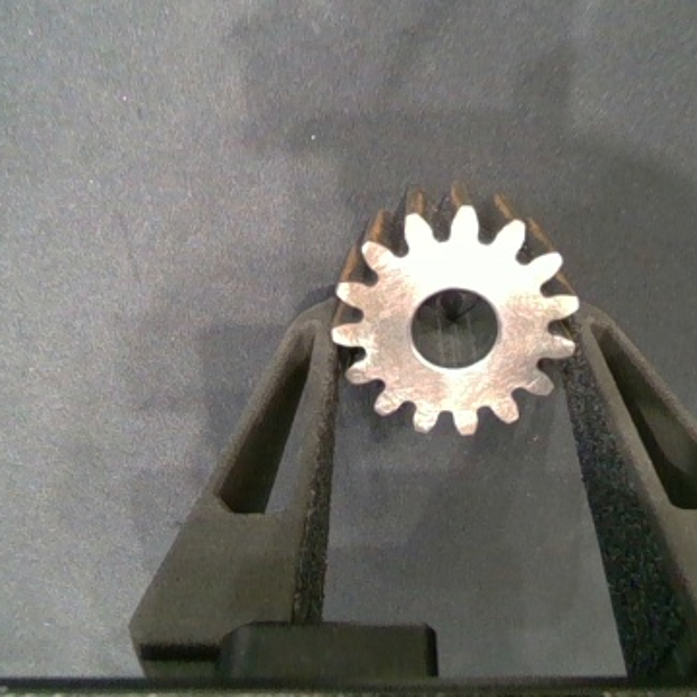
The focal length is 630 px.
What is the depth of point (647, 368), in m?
0.098
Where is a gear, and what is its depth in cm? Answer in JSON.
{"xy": [454, 264], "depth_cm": 10.4}
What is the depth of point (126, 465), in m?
0.152
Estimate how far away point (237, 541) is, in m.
0.072
